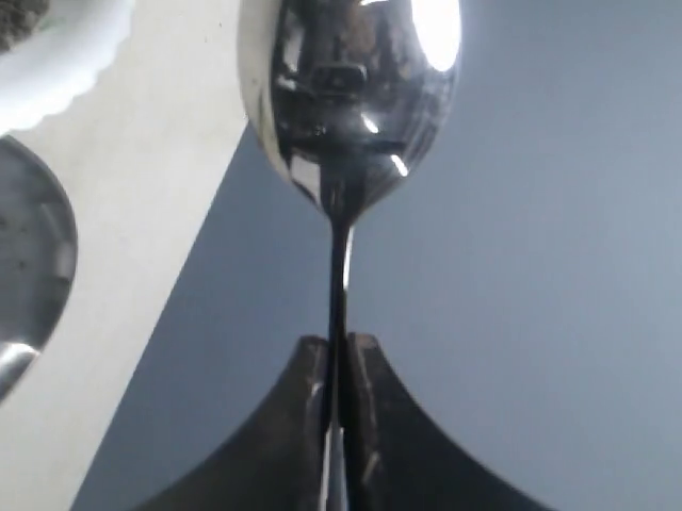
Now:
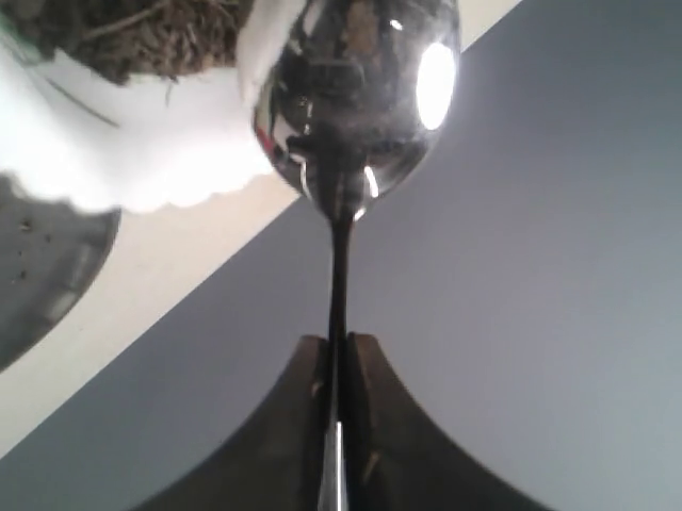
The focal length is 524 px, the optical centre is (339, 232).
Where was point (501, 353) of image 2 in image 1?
[494, 210]
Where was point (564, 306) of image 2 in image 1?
[534, 144]
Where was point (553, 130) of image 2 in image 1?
out of view
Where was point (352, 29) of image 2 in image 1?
moved
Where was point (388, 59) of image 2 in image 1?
moved
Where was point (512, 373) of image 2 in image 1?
[509, 222]
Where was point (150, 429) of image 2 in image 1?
[229, 390]
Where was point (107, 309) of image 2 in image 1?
[122, 286]
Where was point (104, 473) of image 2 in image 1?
[208, 439]
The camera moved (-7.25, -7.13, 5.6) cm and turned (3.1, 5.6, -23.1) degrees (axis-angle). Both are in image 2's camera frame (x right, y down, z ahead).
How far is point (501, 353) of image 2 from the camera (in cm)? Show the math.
In image 1: (494, 210)
Lens distortion: small
With the camera's turn undone = (494, 210) rotated by (-3.1, -5.6, 23.1) degrees = (432, 289)
Parallax in x = 432 - 501 = -69 px
Pixels from centre = 432 - 339 = 93 px
Depth = (focal length × move right - pixels from centre × move ahead) / parallax = (524 × (-7.25) - 93 × 5.6) / (-69) = (-3799 - 520.8) / (-69) = -4319.8 / (-69) = 62.6 cm
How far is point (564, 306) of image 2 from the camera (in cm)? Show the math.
In image 1: (534, 144)
Lens distortion: small
With the camera's turn undone = (534, 144) rotated by (-3.1, -5.6, 23.1) degrees = (491, 245)
Parallax in x = 491 - 564 = -73 px
Pixels from centre = 491 - 339 = 152 px
Depth = (focal length × move right - pixels from centre × move ahead) / parallax = (524 × (-7.25) - 152 × 5.6) / (-73) = (-3799 - 851.2) / (-73) = -4650.2 / (-73) = 63.7 cm
